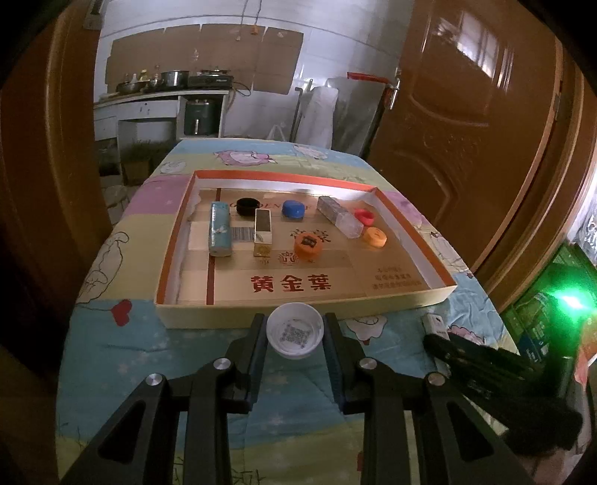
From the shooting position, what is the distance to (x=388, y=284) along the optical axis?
0.799ft

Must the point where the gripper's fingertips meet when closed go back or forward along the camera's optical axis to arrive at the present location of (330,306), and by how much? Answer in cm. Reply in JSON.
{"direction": "forward", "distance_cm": 4.4}

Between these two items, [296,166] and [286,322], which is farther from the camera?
[296,166]

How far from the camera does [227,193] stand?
1.023 ft

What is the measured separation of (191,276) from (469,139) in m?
0.812

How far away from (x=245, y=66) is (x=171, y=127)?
2.681 ft

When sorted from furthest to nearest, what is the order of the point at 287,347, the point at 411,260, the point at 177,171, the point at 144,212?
1. the point at 177,171
2. the point at 411,260
3. the point at 144,212
4. the point at 287,347

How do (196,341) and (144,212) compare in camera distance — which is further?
(144,212)

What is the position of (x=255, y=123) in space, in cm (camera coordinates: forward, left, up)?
(175.6, 35.9, 121.9)

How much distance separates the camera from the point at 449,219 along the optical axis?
62.7cm

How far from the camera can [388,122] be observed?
0.918m

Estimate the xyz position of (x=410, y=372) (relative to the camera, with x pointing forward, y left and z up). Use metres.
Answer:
(0.168, -0.101, -0.099)

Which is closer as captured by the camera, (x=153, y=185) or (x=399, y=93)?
(x=153, y=185)

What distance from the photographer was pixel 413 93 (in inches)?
27.84

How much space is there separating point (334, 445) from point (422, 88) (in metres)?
1.116

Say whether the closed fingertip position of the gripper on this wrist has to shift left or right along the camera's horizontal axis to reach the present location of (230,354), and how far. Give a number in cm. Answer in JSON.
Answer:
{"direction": "left", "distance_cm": 2.7}

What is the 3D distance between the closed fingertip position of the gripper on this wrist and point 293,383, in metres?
0.056

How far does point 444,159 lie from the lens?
617 millimetres

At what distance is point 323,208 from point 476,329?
0.884ft

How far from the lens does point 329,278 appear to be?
23.1 cm

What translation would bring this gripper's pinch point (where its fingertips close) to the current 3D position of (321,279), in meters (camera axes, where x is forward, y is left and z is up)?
(0.097, -0.026, 0.016)

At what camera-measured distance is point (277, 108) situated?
1.711m

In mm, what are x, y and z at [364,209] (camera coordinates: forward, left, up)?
(358, -112, 84)

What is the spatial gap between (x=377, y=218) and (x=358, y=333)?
0.217 meters

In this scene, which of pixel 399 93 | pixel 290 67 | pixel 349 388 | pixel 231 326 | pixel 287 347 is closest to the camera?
pixel 349 388

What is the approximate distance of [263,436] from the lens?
0.116 meters

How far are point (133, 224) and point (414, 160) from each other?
948mm
